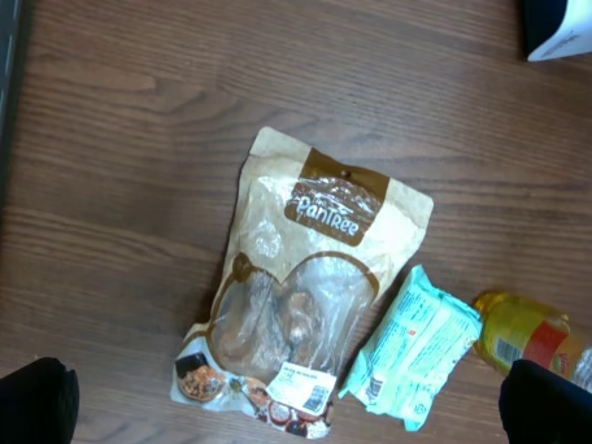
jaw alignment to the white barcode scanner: 209 millimetres right, 75 millimetres up
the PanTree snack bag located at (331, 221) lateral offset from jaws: 44 millimetres right
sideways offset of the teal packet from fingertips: 124 millimetres right
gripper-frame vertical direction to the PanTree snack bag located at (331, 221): down
